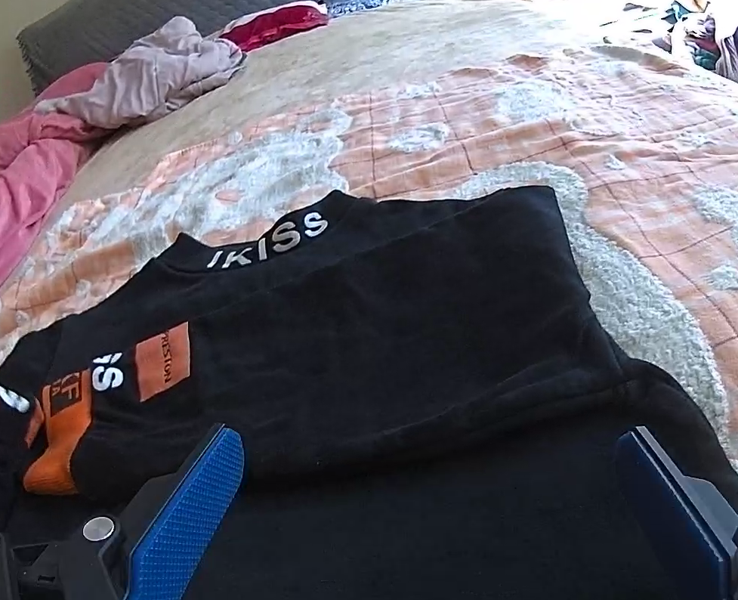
Q: Quick one: depth of the point at 561,559? Report lengths in mm. Number only.
A: 129
Q: Please report the distance between the lens and the point at 172,592. Report lengths in mm. Number only.
A: 71
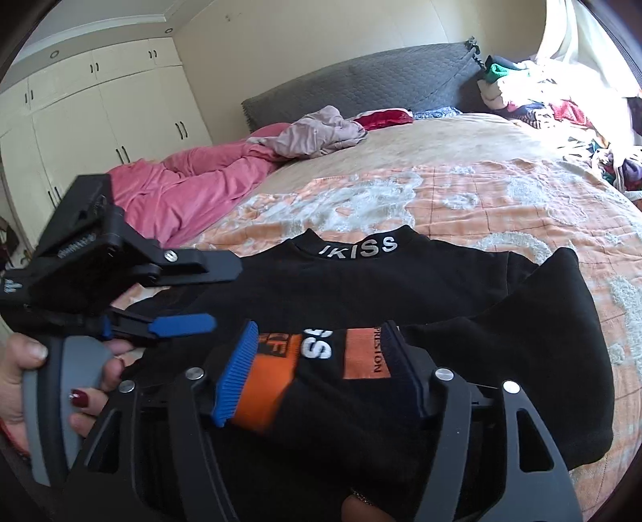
Q: Quick one: depth of the point at 274,282? Report lengths in mm. Number only.
A: 284
Q: Please report the distance between the lens and the point at 156,90. Report lengths in mm. Number only.
A: 1752
